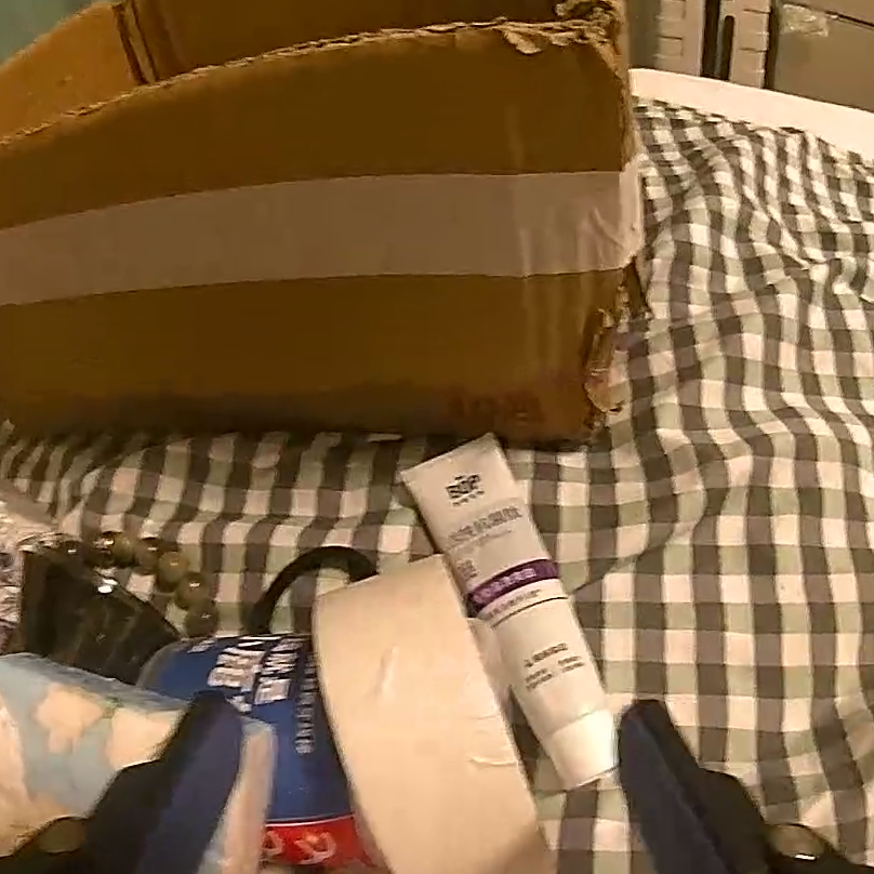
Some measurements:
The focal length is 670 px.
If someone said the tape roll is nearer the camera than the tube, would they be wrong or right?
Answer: right
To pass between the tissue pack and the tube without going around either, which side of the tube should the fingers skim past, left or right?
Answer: left
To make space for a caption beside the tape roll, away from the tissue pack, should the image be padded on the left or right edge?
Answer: right
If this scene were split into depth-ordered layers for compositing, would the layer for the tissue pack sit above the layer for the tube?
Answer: yes
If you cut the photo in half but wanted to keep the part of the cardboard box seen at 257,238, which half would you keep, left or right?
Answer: left
